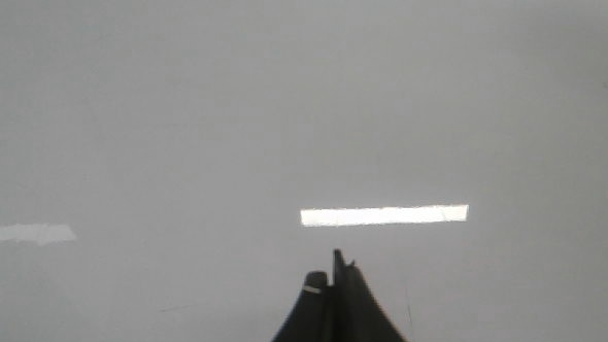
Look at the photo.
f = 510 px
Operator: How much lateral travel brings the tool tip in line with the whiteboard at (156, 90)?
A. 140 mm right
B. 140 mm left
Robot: B.
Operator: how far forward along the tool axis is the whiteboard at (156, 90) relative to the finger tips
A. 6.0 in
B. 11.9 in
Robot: B.
